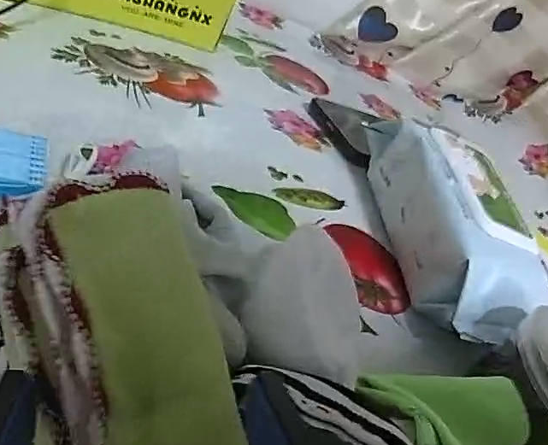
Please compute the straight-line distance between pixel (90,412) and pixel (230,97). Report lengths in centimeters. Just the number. 30.2
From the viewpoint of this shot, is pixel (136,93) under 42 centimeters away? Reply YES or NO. YES
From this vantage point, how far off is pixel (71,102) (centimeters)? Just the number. 28.1
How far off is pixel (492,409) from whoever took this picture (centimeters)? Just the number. 22.0
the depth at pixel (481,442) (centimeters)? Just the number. 21.8
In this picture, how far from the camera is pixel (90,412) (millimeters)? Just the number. 108
